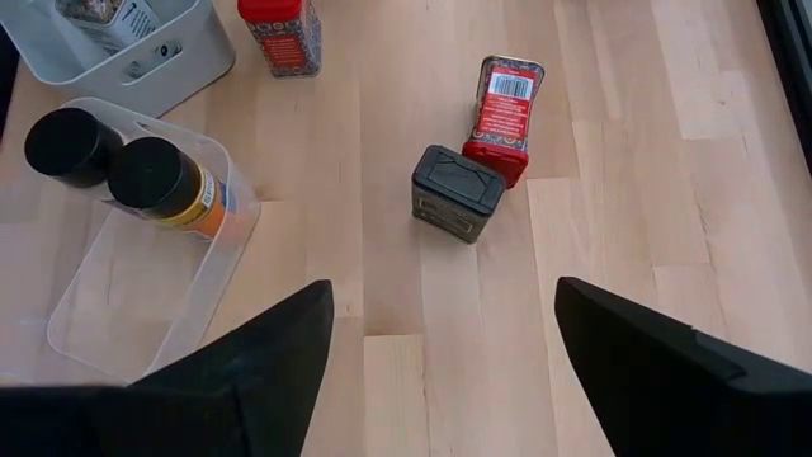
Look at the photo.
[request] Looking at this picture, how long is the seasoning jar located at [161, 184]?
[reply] 0.072 m end to end.
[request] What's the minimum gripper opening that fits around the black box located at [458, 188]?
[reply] roughly 0.057 m
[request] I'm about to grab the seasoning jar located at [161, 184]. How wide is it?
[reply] Somewhere near 0.043 m.
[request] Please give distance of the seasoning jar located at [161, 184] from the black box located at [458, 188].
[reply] Estimated: 0.178 m.
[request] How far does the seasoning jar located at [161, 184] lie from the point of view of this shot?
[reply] Estimated at 0.237 m.
